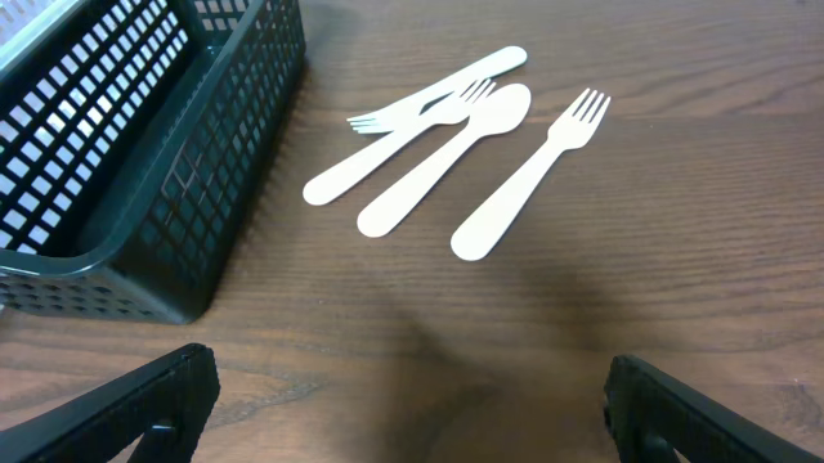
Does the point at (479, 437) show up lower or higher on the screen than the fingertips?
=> In the picture, the point at (479, 437) appears lower than the fingertips.
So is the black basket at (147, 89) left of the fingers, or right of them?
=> Confirmed: left.
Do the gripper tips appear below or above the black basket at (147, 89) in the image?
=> The gripper tips appear below the black basket at (147, 89) in the image.
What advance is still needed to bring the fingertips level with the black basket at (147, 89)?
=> Estimated 26.0 cm.
